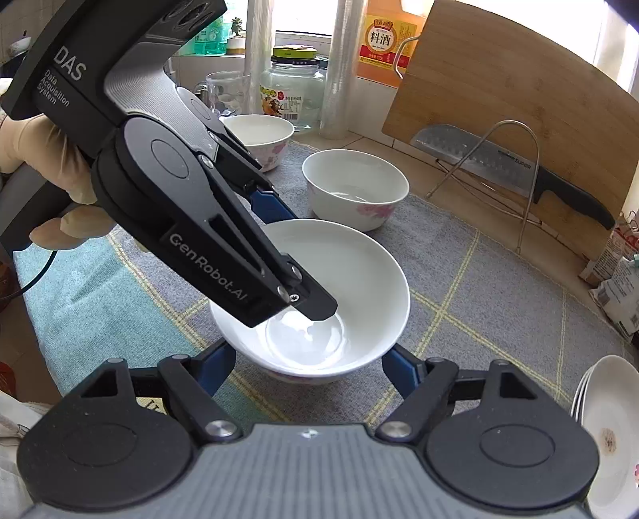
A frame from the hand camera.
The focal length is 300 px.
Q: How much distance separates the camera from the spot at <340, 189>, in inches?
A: About 13in.
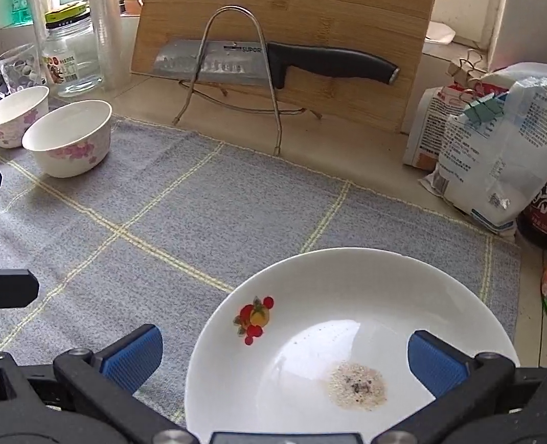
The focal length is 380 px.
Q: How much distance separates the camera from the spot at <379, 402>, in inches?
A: About 7in.
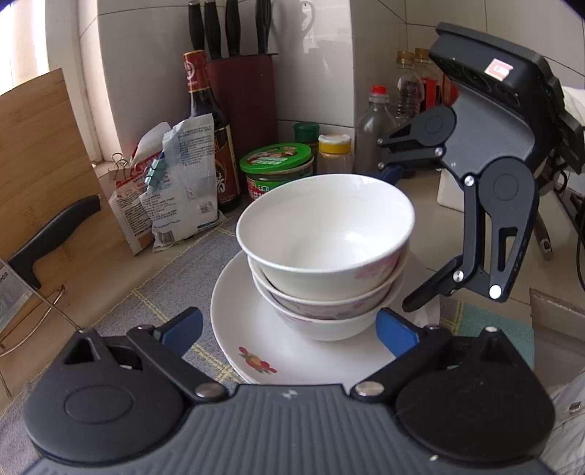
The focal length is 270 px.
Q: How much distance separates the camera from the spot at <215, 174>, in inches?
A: About 13in.
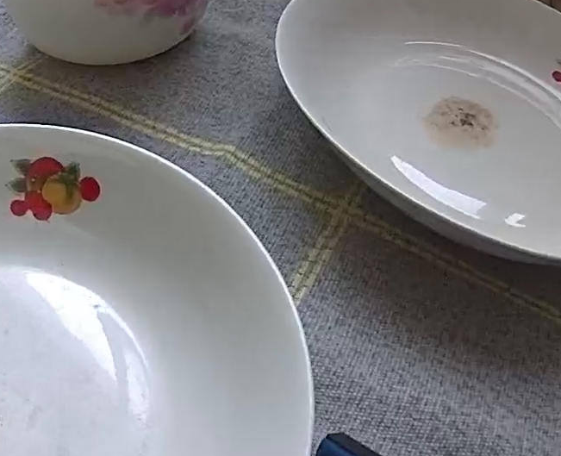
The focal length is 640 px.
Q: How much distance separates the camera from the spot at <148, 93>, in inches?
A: About 10in.
